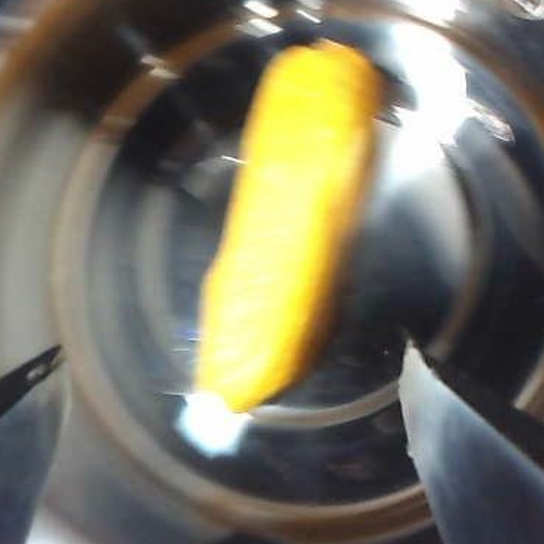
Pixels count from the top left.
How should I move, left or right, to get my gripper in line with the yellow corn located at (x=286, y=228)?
Easy: right.
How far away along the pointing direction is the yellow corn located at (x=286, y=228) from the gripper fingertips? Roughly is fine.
The yellow corn located at (x=286, y=228) is 3 inches ahead.
